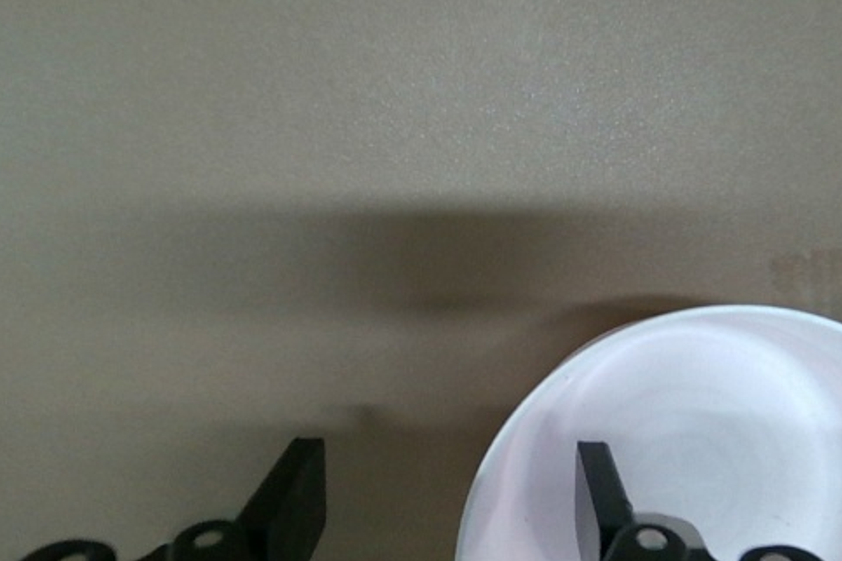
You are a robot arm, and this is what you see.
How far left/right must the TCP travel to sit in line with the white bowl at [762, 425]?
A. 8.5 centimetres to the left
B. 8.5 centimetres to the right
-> B
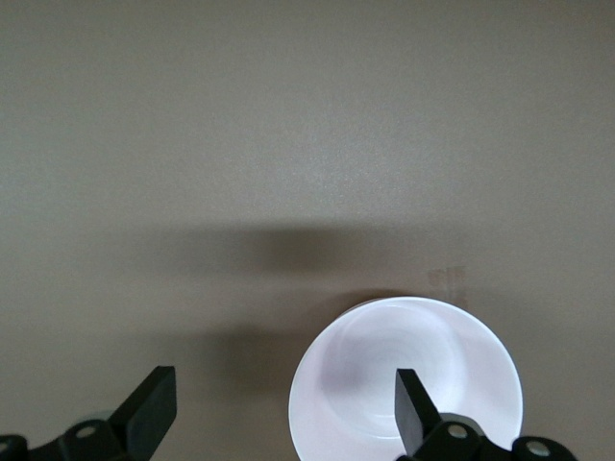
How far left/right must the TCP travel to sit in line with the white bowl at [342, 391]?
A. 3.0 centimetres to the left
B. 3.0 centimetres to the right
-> B
